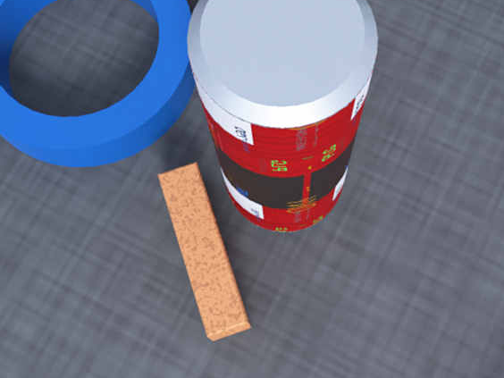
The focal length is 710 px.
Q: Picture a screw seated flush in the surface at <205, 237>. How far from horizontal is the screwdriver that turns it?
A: 90 deg
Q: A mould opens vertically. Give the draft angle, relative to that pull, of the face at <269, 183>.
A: 0 deg
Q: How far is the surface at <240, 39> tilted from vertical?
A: 90 deg
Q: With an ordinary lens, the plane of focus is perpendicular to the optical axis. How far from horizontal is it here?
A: 17 deg
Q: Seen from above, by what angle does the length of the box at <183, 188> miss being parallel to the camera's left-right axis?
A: 72 deg
